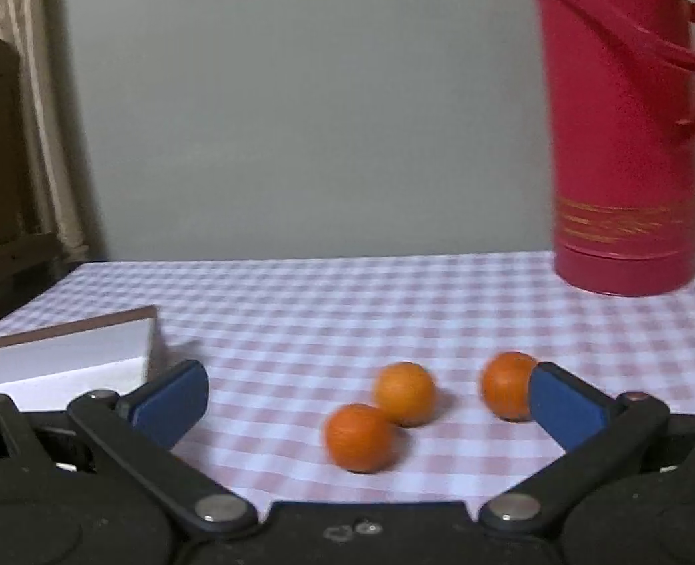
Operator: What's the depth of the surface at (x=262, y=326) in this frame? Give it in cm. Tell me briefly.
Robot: The camera sees the surface at (x=262, y=326) at a depth of 45.1cm.
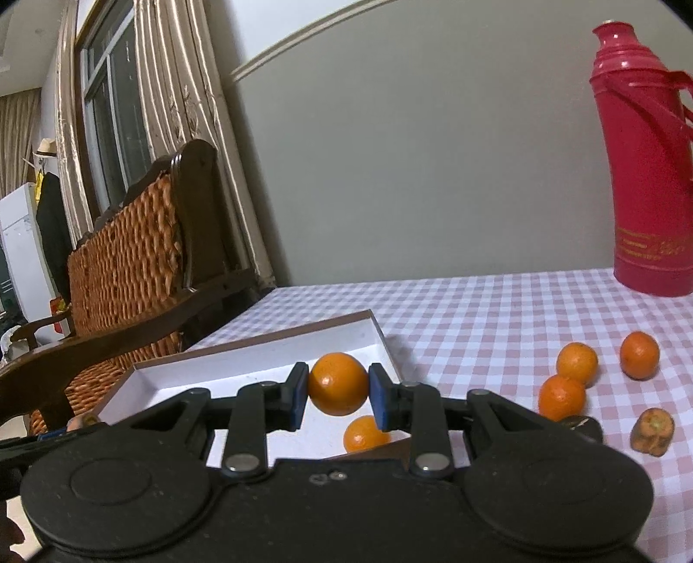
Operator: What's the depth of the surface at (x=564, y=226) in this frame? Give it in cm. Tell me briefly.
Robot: The camera sees the surface at (x=564, y=226) at a depth of 42.3cm.
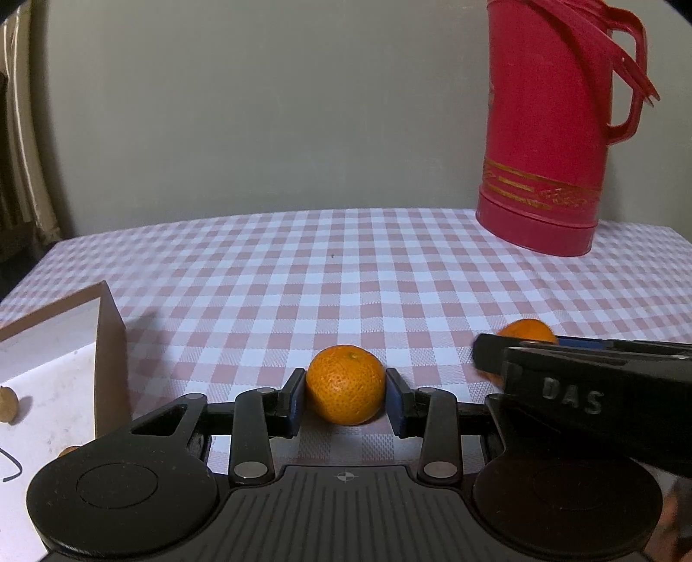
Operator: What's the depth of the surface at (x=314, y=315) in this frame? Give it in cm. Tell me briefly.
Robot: The camera sees the surface at (x=314, y=315) at a depth of 22.5cm.
